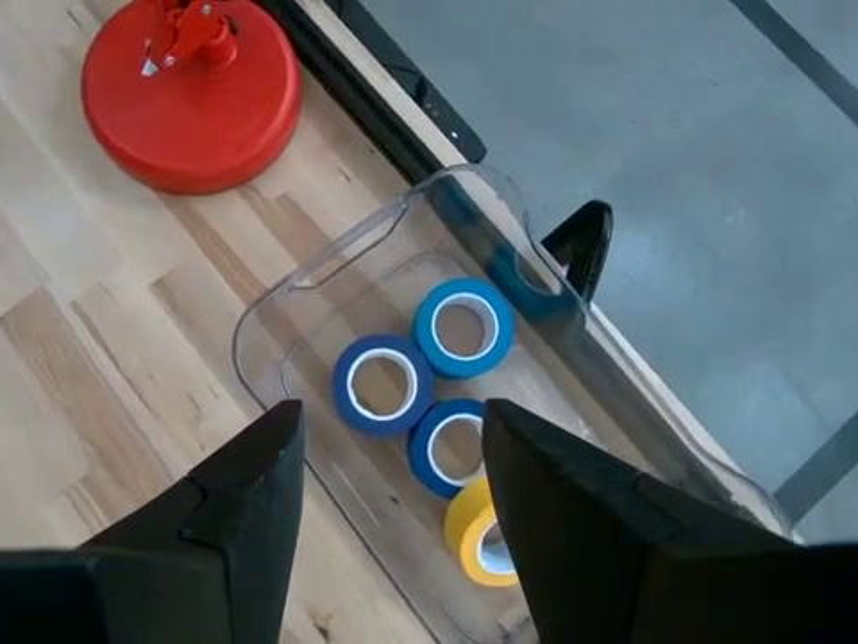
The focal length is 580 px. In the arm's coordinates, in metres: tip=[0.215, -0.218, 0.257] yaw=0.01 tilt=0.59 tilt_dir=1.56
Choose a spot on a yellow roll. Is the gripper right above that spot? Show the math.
Yellow roll: pixel (485, 557)
Going straight down, the gripper lands at: (356, 449)
Error right in the picture ≈ 0.070 m
Error up in the picture ≈ -0.061 m
Picture right, in the arm's axes = (cos(yaw), sin(yaw)) = (cos(0.01), sin(0.01)) = (1.000, 0.010)
Picture up, in the arm's axes = (-sin(yaw), cos(yaw)) = (-0.010, 1.000)
Move = error right × picture right + error up × picture up = 0.070 × (1.000, 0.010) + (-0.061) × (-0.010, 1.000) = (0.071, -0.060) m
Goal = tip + move = (0.215, -0.218) + (0.071, -0.060) = (0.286, -0.278) m
Length of the move = √(0.071² + (-0.060)²) = 0.093 m
Lined up (within 0.02 m)? 0.093 ≥ 0.02, so no
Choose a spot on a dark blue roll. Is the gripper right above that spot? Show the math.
Dark blue roll: pixel (378, 347)
Going straight down, the gripper lands at: (356, 449)
Error right in the picture ≈ 0.012 m
Error up in the picture ≈ 0.059 m
Picture right, in the arm's axes = (cos(yaw), sin(yaw)) = (cos(0.01), sin(0.01)) = (1.000, 0.010)
Picture up, in the arm's axes = (-sin(yaw), cos(yaw)) = (-0.010, 1.000)
Move = error right × picture right + error up × picture up = 0.012 × (1.000, 0.010) + 0.059 × (-0.010, 1.000) = (0.011, 0.059) m
Goal = tip + move = (0.215, -0.218) + (0.011, 0.059) = (0.226, -0.159) m
Length of the move = √(0.011² + 0.059²) = 0.060 m
Lined up (within 0.02 m)? 0.060 ≥ 0.02, so no
